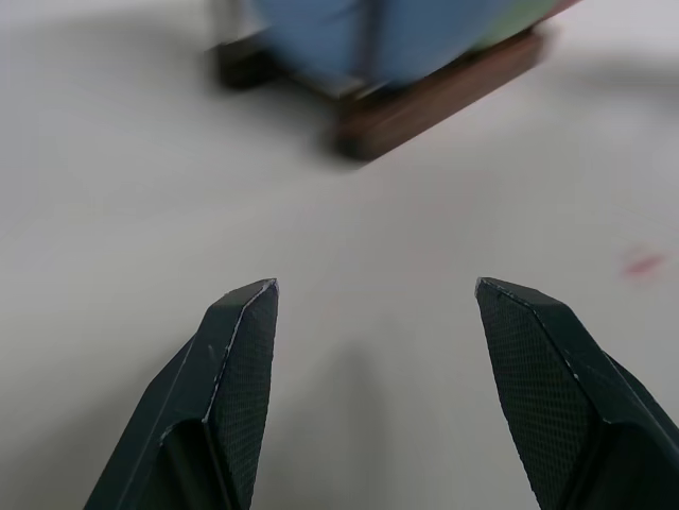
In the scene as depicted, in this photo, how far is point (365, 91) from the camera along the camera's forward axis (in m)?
0.20

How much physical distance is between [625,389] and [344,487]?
0.205 ft

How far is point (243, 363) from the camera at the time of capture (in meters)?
0.07

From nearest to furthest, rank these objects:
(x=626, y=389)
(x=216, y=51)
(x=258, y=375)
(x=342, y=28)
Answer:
(x=626, y=389) < (x=258, y=375) < (x=342, y=28) < (x=216, y=51)

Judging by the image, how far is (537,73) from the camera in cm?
29.3

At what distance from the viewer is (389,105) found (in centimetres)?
20.2

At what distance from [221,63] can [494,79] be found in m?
0.17

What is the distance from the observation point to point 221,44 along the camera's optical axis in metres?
0.23

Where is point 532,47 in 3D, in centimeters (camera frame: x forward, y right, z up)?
(28.5, 13.2, 14.6)

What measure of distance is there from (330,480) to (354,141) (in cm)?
13.8

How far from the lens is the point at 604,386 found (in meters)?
0.06

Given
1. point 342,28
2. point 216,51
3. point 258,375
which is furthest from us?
point 216,51

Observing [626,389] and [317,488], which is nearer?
[626,389]

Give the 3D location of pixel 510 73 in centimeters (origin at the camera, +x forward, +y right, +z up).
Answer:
(27.8, 11.4, 12.4)

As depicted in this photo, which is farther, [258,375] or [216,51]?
[216,51]

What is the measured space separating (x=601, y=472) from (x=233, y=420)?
56mm

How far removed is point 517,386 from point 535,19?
0.718 feet

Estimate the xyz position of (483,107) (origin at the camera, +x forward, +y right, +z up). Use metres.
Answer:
(0.251, 0.086, 0.091)

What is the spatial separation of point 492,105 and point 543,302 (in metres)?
0.21

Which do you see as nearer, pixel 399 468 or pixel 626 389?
pixel 626 389

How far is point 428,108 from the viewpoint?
8.62 inches

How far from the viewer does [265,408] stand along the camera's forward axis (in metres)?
0.09

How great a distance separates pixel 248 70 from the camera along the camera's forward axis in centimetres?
22.9
